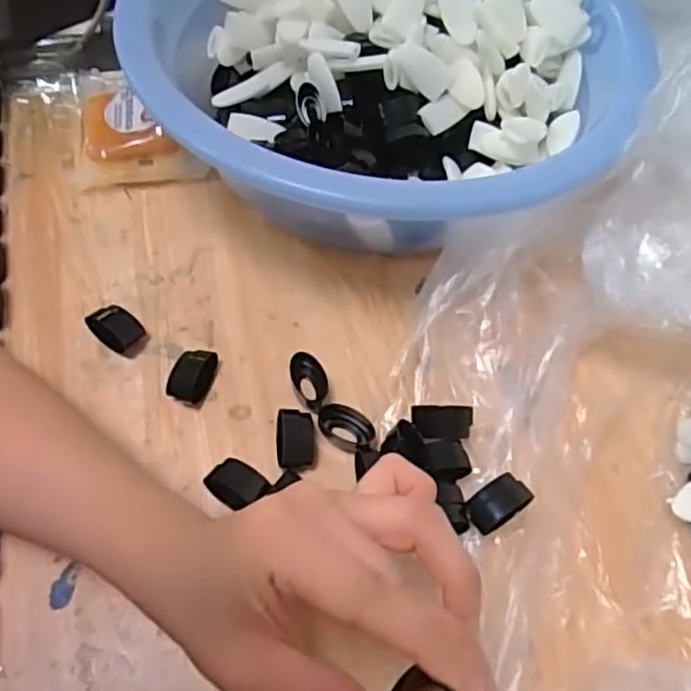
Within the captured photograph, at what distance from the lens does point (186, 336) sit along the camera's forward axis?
0.414 meters

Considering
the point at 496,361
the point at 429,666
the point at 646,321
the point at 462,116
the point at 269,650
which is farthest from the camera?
the point at 462,116

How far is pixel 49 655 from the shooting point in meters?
0.320

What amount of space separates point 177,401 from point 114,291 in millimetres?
95

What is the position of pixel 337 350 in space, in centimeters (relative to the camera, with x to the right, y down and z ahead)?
(-0.5, 0.3, 41.4)

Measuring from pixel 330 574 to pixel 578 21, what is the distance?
1.410 feet

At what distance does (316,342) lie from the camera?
41.9cm

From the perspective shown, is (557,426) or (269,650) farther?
(557,426)

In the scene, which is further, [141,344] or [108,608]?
[141,344]

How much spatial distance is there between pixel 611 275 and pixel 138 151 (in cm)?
32.2

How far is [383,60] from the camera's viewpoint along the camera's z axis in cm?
46.9

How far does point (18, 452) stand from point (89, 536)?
0.183 feet

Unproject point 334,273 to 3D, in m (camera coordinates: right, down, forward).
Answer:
(-0.008, -0.050, 0.447)

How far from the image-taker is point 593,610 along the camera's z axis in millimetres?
340

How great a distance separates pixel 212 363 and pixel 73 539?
0.138 meters

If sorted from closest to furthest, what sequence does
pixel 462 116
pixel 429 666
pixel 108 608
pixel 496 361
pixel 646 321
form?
pixel 429 666 < pixel 108 608 < pixel 646 321 < pixel 496 361 < pixel 462 116

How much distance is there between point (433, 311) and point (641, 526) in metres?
0.164

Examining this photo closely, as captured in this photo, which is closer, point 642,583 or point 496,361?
point 642,583

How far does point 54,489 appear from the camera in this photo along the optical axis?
0.925 feet

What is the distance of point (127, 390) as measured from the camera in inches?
15.45

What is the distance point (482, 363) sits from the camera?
1.321 feet

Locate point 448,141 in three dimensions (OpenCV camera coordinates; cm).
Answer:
(7.6, -15.0, 47.4)

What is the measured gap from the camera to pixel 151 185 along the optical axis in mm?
472
